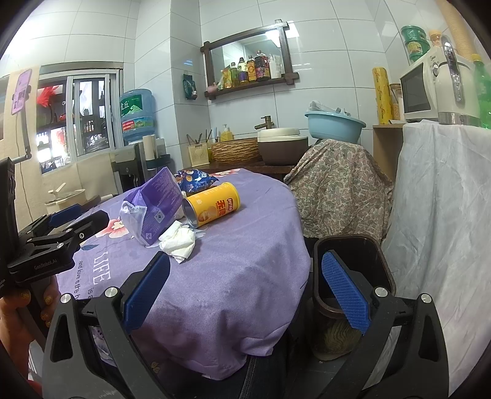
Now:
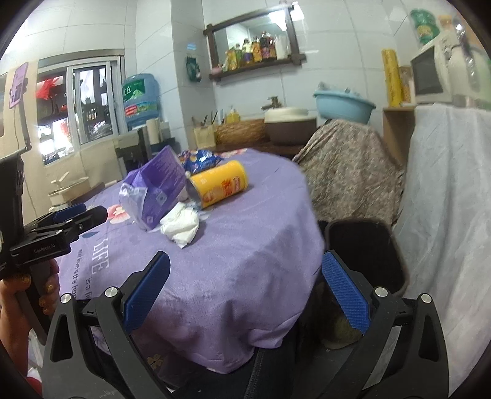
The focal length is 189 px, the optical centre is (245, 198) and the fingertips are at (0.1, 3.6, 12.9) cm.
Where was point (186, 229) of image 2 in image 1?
[183, 246]
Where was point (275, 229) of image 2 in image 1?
[265, 247]
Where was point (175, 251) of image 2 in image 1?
[174, 266]
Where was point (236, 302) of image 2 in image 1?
[229, 311]
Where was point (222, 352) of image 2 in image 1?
[217, 358]
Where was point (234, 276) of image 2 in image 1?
[228, 288]
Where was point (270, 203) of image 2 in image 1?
[261, 223]
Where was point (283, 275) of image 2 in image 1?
[272, 288]
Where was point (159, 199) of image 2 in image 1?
[157, 218]
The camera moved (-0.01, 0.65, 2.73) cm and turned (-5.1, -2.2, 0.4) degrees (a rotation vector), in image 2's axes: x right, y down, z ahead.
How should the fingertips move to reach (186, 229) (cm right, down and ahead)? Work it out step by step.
Match in image 1: (183, 246)
Lens distortion: small
With the camera's turn undone = (183, 246) rotated by (5.1, 2.2, -0.4) degrees = (192, 228)
Parallax in x = 192 − 186 = 6 px, too small to triangulate
Depth by eye ≈ 26.6 cm
Right of the camera ≈ -8.7 cm
Down from the camera ≈ 4.6 cm
From the fingertips = (right, down, depth) − fingertips = (-8.7, 4.6, 26.6) − (0.1, 3.6, 12.9) = (-8.8, 1.0, 13.7) cm
Between the fingers? no
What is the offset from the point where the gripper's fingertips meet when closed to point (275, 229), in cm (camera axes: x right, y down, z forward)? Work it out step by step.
Match in image 1: (265, 247)
Lens distortion: small
With the camera's turn undone = (265, 247) rotated by (5.1, 2.2, -0.4) degrees = (272, 229)
Parallax in x = 272 − 275 = -3 px, too small to triangulate
Depth by eye ≈ 27.1 cm
Right of the camera = (x − centre x) × depth / focal length = (275 − 245) × 27.1 / 189 = 4.3 cm
Down from the camera = (y − centre y) × depth / focal length = (229 − 198) × 27.1 / 189 = 4.4 cm
From the fingertips = (right, down, depth) − fingertips = (4.3, 4.4, 27.1) − (0.1, 3.6, 12.9) = (4.2, 0.8, 14.2) cm
Between the fingers? no
